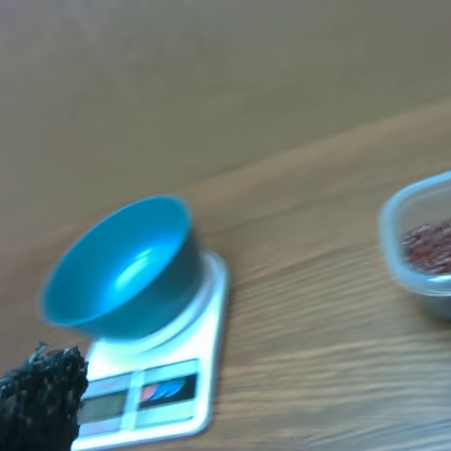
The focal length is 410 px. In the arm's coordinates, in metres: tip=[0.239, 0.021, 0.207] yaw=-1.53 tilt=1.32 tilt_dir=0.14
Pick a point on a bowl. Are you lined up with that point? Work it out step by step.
Bowl: pixel (123, 283)
Spot straight below the gripper: below the picture
Error right in the picture ≈ -0.275 m
Error up in the picture ≈ 0.265 m
Picture right, in the arm's axes = (cos(yaw), sin(yaw)) = (cos(-1.53), sin(-1.53)) = (0.041, -0.999)
Picture up, in the arm's axes = (-sin(yaw), cos(yaw)) = (0.999, 0.041)
Move = error right * picture right + error up * picture up = -0.275 * (0.041, -0.999) + 0.265 * (0.999, 0.041) = (0.253, 0.286) m
Target = tip + move = (0.239, 0.021) + (0.253, 0.286) = (0.492, 0.307) m
Distance to move = sqrt(0.253^2 + 0.286^2) = 0.382 m
Lined up (within 0.02 m)? 0.382 >= 0.02, so no
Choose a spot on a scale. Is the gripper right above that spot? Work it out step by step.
Scale: pixel (148, 396)
Spot straight below the gripper: below the picture
Error right in the picture ≈ -0.214 m
Error up in the picture ≈ 0.130 m
Picture right, in the arm's axes = (cos(yaw), sin(yaw)) = (cos(-1.53), sin(-1.53)) = (0.041, -0.999)
Picture up, in the arm's axes = (-sin(yaw), cos(yaw)) = (0.999, 0.041)
Move = error right * picture right + error up * picture up = -0.214 * (0.041, -0.999) + 0.130 * (0.999, 0.041) = (0.121, 0.219) m
Target = tip + move = (0.239, 0.021) + (0.121, 0.219) = (0.360, 0.240) m
Distance to move = sqrt(0.121^2 + 0.219^2) = 0.250 m
Lined up (within 0.02 m)? 0.250 >= 0.02, so no
